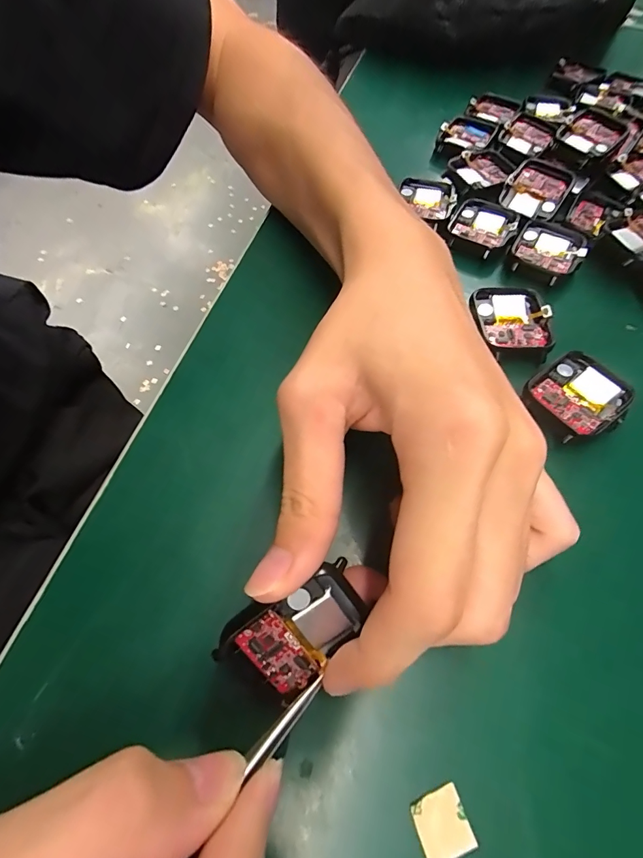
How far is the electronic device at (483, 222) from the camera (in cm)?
23.7
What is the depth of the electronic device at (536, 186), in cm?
24.8
